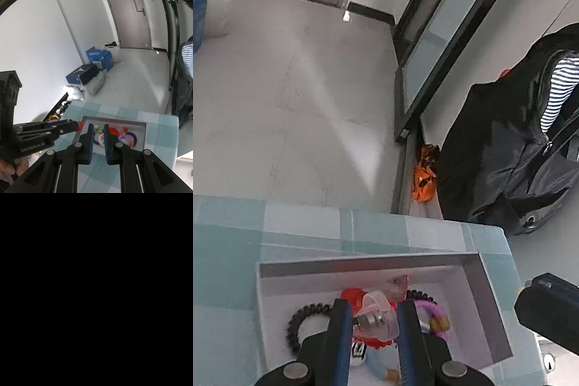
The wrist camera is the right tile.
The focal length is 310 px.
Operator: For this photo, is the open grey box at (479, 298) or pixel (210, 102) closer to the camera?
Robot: The open grey box at (479, 298).
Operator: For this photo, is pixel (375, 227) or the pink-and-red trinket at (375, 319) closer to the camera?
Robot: The pink-and-red trinket at (375, 319).
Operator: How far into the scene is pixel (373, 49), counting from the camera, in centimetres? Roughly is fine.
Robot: 168 centimetres.
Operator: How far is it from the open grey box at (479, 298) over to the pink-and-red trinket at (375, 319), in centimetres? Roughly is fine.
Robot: 16 centimetres.
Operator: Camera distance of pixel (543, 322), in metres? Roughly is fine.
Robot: 0.11 metres.
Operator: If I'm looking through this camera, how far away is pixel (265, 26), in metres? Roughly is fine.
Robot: 1.42 metres.
